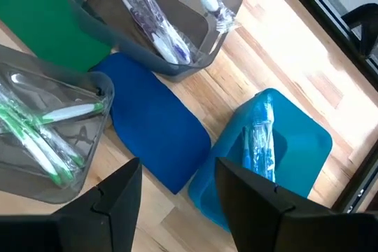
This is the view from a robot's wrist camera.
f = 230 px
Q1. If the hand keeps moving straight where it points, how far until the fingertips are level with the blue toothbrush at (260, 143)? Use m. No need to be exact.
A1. 0.18

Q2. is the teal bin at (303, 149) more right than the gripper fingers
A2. Yep

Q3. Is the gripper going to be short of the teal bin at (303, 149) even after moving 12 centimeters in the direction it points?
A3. Yep

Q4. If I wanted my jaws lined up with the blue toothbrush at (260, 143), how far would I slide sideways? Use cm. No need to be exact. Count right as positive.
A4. 12

